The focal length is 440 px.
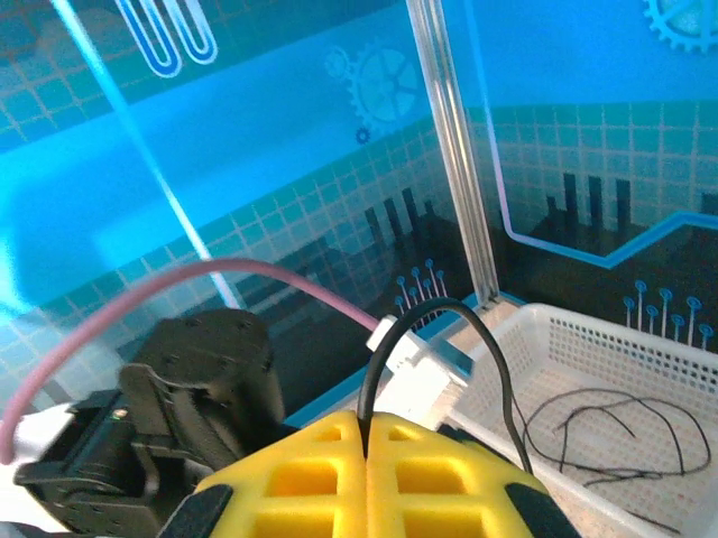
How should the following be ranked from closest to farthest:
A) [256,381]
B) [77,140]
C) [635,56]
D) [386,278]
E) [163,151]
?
[256,381] → [635,56] → [77,140] → [163,151] → [386,278]

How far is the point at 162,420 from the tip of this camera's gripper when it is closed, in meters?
0.160

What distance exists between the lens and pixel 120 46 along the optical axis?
55.6cm

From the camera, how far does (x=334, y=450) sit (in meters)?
0.073

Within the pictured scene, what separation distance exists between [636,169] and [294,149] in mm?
495

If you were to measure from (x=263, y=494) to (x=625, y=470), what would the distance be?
2.128 ft

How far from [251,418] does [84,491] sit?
106mm

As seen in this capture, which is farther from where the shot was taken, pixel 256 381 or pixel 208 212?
pixel 208 212

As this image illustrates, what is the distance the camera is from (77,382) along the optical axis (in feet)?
2.132

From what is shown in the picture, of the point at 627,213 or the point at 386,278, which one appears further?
the point at 386,278

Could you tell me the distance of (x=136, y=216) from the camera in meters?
0.624

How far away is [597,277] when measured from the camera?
72.7 centimetres

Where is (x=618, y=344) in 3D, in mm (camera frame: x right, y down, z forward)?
(376, 104, 634)

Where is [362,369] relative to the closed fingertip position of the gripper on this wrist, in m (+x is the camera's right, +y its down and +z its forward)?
(0.003, 0.163, 0.815)

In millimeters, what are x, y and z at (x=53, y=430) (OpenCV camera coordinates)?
(-190, 97, 269)

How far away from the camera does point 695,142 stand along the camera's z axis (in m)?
0.507

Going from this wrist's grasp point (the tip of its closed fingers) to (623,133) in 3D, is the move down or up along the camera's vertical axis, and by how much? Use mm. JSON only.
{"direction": "up", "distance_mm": 219}

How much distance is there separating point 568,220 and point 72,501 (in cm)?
72.9

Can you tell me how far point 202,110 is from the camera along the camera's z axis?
624 mm

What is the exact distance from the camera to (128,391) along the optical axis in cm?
20.8

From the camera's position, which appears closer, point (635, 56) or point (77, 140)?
point (635, 56)

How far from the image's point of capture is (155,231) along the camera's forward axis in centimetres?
64.2

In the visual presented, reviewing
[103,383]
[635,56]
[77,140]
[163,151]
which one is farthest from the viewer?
[103,383]

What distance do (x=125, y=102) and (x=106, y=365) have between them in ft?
1.263

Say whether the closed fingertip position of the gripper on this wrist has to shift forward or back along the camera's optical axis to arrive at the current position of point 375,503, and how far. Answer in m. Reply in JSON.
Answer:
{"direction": "back", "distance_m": 0.035}

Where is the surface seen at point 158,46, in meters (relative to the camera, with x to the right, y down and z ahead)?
(-0.267, -0.301, 0.576)

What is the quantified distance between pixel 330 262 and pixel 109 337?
37.1cm
